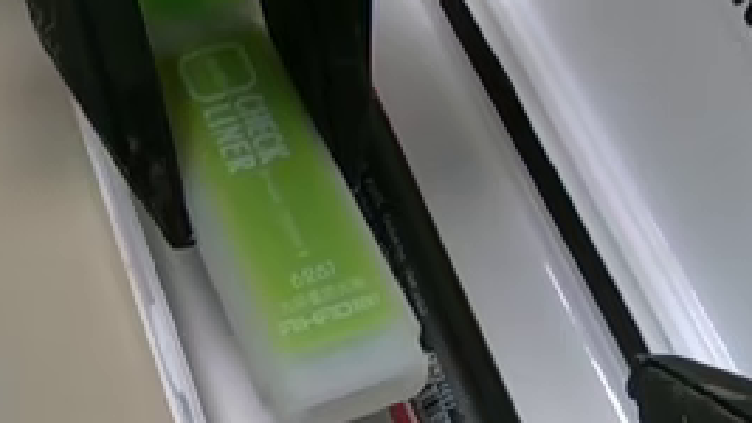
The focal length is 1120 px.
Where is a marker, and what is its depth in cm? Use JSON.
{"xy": [466, 413], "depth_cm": 19.4}
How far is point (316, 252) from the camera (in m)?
0.165
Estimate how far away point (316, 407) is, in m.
0.161
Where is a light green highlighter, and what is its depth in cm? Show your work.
Location: (316, 308)
Edges: (185, 189), (311, 126)
Size in pixels = √((311 - 185)² + (189 - 126)²) = 141 px
True size ≈ 2.2 cm
Depth = focal length × true size / size in pixels = 1120 × 2.2 / 141 = 17.5 cm
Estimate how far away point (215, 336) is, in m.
0.214
